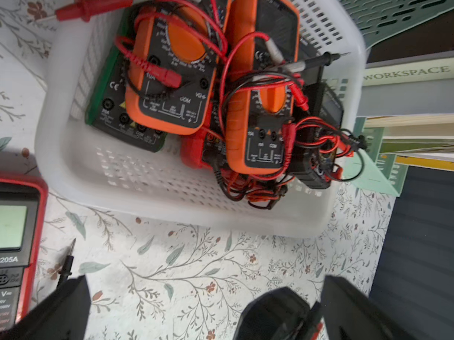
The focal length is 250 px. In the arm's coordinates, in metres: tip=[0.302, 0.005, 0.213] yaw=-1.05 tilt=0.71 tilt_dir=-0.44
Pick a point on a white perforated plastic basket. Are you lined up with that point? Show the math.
White perforated plastic basket: at (102, 172)
Where the gripper would land if lowered vertically: (122, 216)
Error right in the image ≈ -0.006 m
Error up in the image ≈ 0.025 m
Image right, in the arm's axes = (cos(yaw), sin(yaw)) = (cos(-1.05), sin(-1.05)) = (0.498, -0.867)
Image up, in the arm's axes = (-sin(yaw), cos(yaw)) = (0.867, 0.498)
Move = error right × image right + error up × image up = -0.006 × (0.498, -0.867) + 0.025 × (0.867, 0.498) = (0.019, 0.018) m
New position = tip + move = (0.302, 0.005) + (0.019, 0.018) = (0.321, 0.023) m
Distance to move = √(0.019² + 0.018²) = 0.026 m
Lined up (within 0.02 m)? 0.026 ≥ 0.02, so no
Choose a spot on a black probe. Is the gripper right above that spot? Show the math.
Black probe: at (65, 268)
Where the gripper would land if lowered vertically: (122, 216)
Error right in the image ≈ -0.028 m
Error up in the image ≈ -0.069 m
Image right, in the arm's axes = (cos(yaw), sin(yaw)) = (cos(-1.05), sin(-1.05)) = (0.498, -0.867)
Image up, in the arm's axes = (-sin(yaw), cos(yaw)) = (0.867, 0.498)
Move = error right × image right + error up × image up = -0.028 × (0.498, -0.867) + (-0.069) × (0.867, 0.498) = (-0.074, -0.010) m
New position = tip + move = (0.302, 0.005) + (-0.074, -0.010) = (0.228, -0.005) m
Distance to move = √((-0.074)² + (-0.010)²) = 0.075 m
Lined up (within 0.02 m)? 0.075 ≥ 0.02, so no
